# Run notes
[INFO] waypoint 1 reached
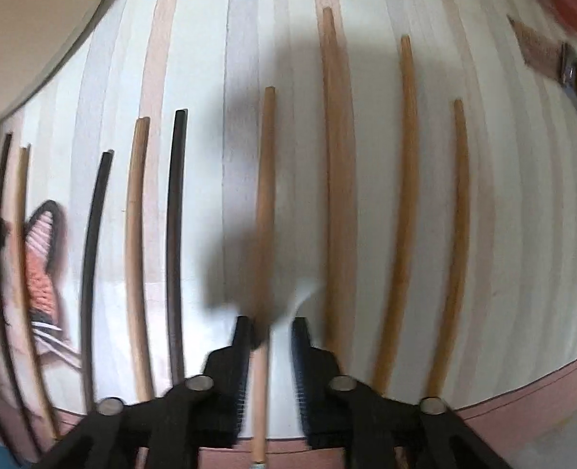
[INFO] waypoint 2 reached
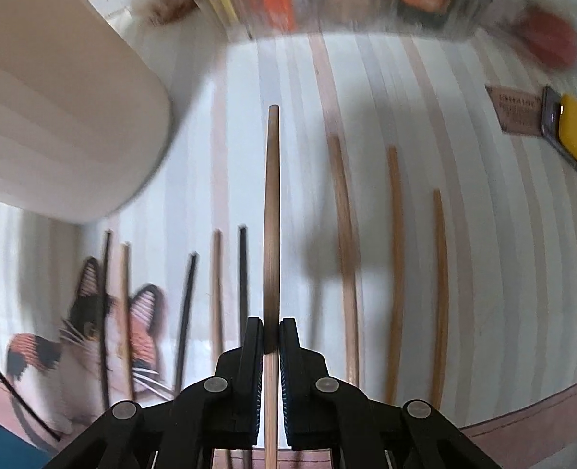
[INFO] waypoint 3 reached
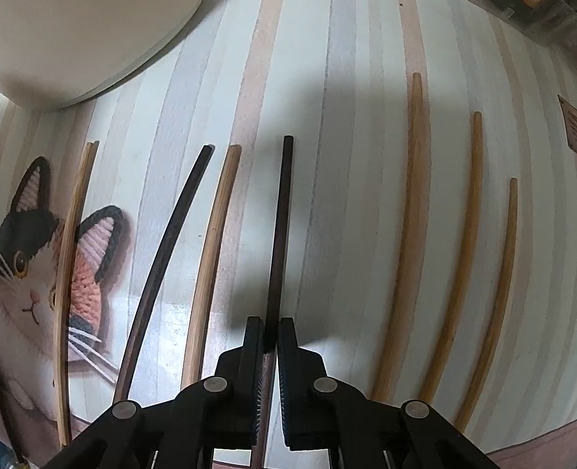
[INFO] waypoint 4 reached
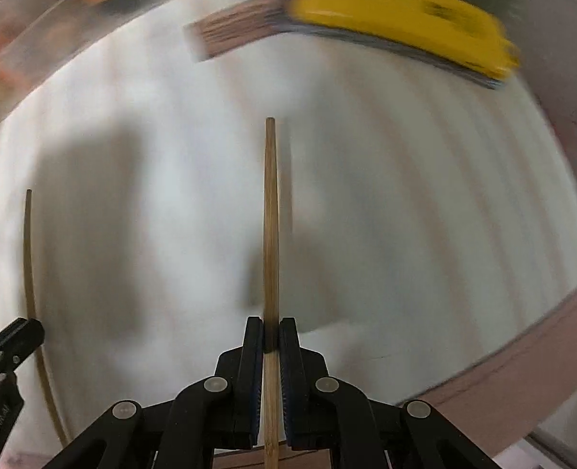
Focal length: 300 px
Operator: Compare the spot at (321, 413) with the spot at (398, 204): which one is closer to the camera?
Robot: The spot at (321, 413)
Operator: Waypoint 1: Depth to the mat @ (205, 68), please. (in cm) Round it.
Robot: 10 centimeters
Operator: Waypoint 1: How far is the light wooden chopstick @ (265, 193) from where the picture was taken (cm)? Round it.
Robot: 11 centimeters
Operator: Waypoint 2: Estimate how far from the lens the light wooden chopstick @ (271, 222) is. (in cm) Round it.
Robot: 12 centimeters
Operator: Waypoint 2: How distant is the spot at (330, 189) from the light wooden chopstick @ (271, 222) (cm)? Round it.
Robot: 9 centimeters
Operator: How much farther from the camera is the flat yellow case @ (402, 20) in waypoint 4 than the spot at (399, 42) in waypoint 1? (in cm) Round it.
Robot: 3 centimeters
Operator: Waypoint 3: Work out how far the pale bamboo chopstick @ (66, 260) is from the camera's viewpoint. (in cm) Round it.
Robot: 13 centimeters
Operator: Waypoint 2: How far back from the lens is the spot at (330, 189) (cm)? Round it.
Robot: 20 centimeters
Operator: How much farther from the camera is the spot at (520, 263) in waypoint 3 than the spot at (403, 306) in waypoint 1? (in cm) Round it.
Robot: 2 centimeters
